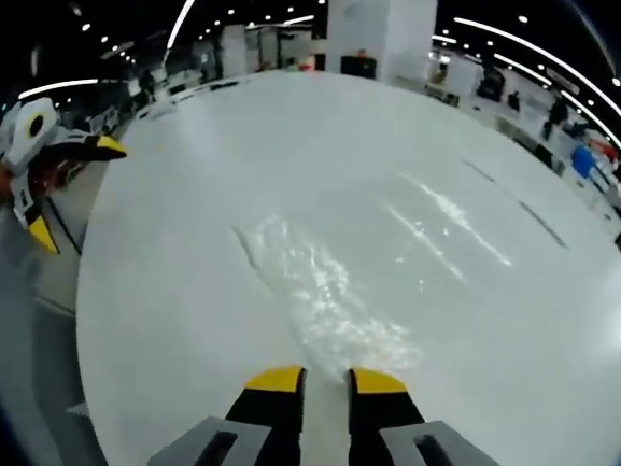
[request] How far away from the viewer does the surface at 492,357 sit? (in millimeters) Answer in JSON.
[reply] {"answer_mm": 99}
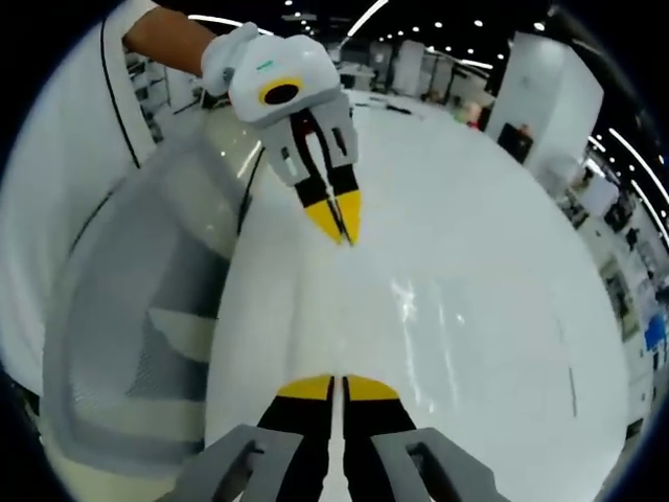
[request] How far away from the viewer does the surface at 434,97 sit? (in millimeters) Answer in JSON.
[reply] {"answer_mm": 3404}
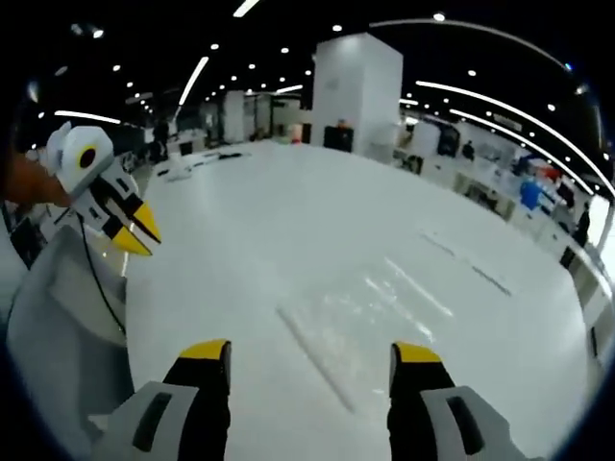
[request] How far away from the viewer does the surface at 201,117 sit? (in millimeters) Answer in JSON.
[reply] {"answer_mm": 3845}
